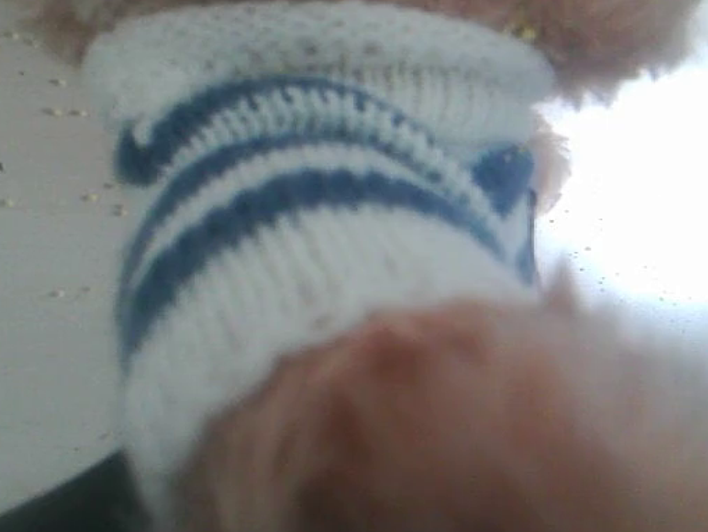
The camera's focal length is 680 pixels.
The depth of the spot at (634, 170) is 51.6 centimeters.
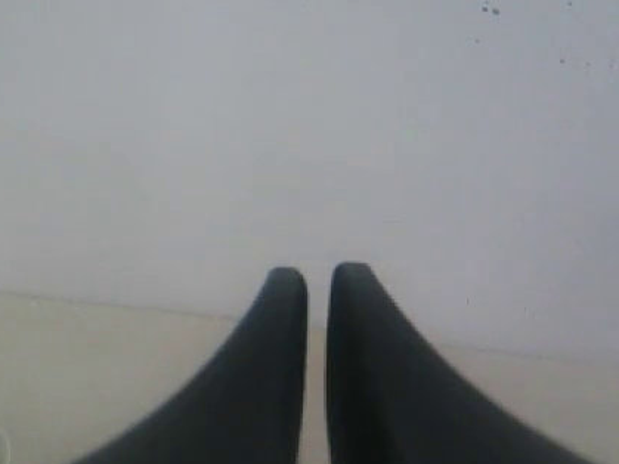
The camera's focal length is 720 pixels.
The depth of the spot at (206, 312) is 76.2 centimeters.
